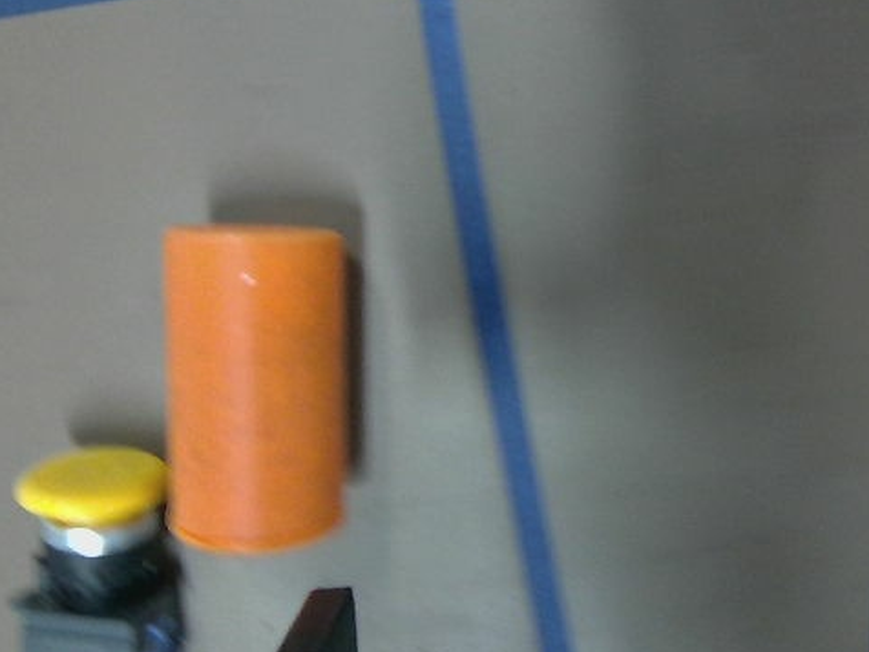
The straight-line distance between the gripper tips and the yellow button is 16 cm.
